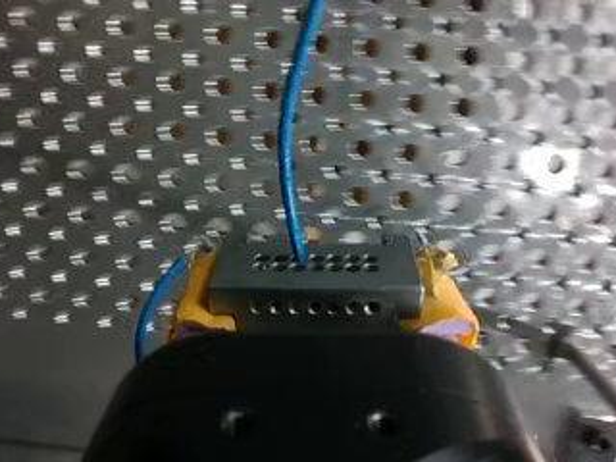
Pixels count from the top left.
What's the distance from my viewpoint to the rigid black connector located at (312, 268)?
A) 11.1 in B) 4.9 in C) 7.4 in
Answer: B
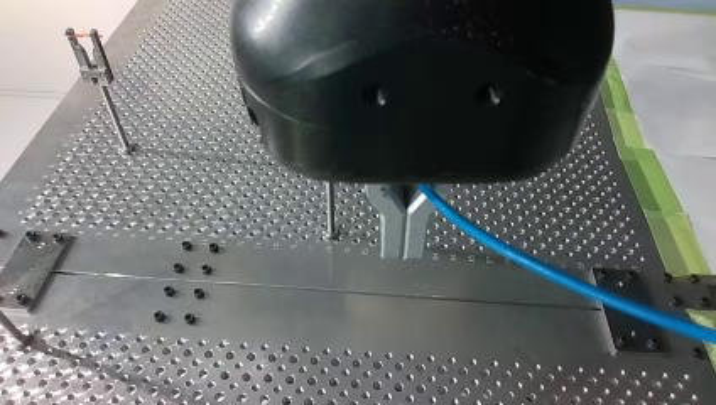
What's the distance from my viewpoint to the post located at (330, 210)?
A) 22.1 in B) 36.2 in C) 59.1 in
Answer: A
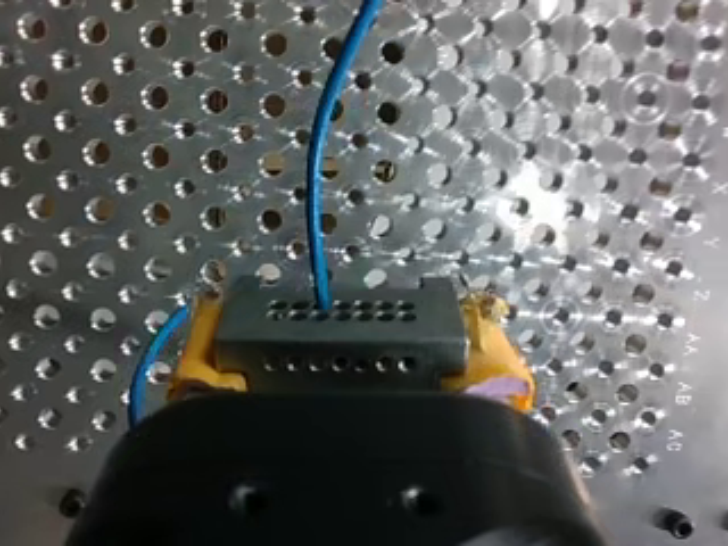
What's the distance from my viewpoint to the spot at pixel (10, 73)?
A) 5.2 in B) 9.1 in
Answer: B
